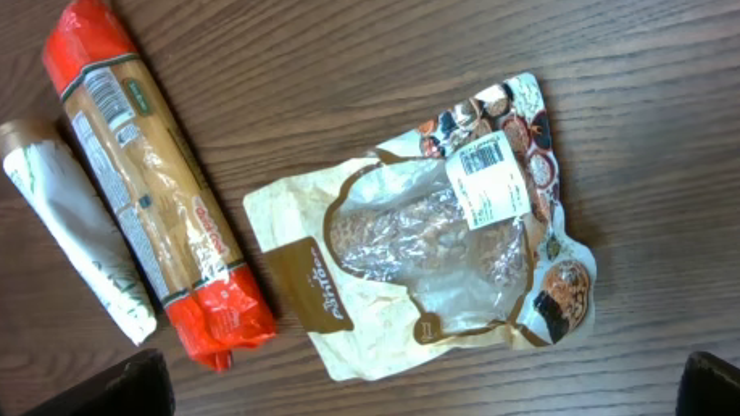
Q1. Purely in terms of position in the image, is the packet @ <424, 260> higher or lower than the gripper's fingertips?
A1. In the image, the packet @ <424, 260> appears higher than the gripper's fingertips.

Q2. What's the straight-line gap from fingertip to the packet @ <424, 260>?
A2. The fingertips are 228 mm from the packet @ <424, 260>.

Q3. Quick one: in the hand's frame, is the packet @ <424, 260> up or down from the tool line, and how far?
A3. For the arm to point straight at the packet @ <424, 260>, its up/down shift in the gripper's frame is 103 mm down.

